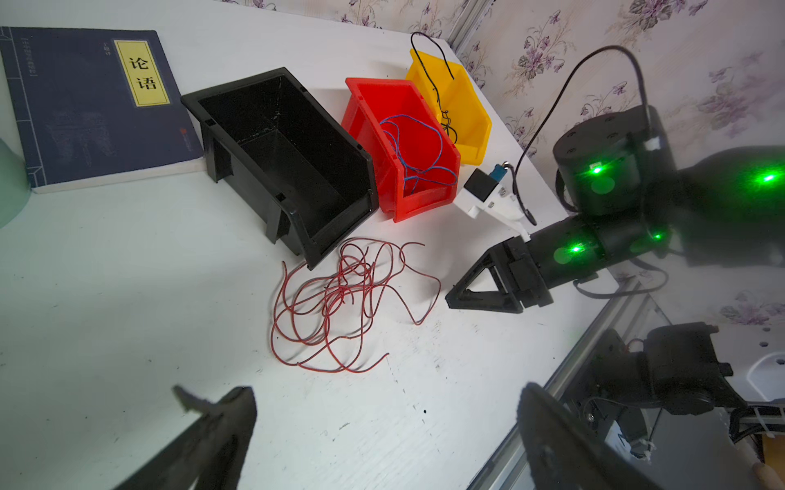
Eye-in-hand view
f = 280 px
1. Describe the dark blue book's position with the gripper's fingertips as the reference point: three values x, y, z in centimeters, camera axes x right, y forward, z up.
(-28.0, 17.6, 15.8)
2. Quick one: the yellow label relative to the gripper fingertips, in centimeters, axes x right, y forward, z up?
(-27.5, 21.4, 22.6)
